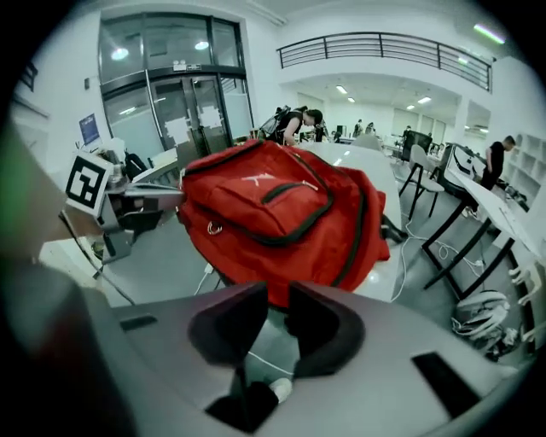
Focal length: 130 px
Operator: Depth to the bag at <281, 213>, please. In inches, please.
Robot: 7.1
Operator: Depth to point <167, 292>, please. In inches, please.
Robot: 31.6
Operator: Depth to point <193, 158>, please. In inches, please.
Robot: 100.9
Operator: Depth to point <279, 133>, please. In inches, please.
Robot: 52.0
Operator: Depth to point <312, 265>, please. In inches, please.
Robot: 5.8
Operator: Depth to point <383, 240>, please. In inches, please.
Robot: 6.6
